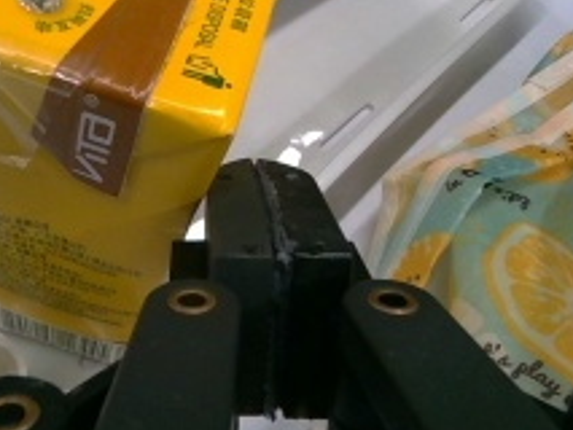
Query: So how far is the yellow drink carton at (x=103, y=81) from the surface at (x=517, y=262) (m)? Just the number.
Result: 0.123
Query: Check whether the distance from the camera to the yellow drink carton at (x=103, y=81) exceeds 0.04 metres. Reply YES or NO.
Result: YES
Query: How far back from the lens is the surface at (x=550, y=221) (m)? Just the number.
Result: 0.186
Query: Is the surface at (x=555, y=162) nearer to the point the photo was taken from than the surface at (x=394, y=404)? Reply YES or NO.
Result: NO
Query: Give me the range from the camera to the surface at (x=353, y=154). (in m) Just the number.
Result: 0.175
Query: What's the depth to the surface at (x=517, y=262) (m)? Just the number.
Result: 0.165
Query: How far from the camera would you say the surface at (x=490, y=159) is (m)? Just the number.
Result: 0.184
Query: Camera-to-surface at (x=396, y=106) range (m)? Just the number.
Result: 0.190
